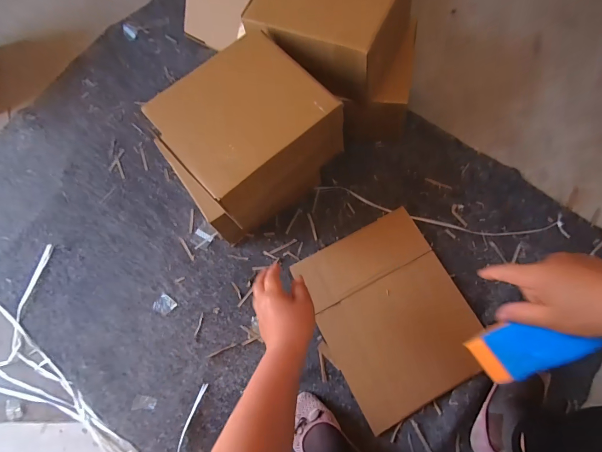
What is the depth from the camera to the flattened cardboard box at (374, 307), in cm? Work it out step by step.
Edges: (340, 239), (438, 397)
Physical size across the view ≈ 39.6 cm
Size in pixels = √((438 - 340)² + (397 - 239)²) = 186 px
Focal length ≈ 320 px
Depth = focal length · physical size / size in pixels = 320 · 39.6 / 186 = 68.1 cm
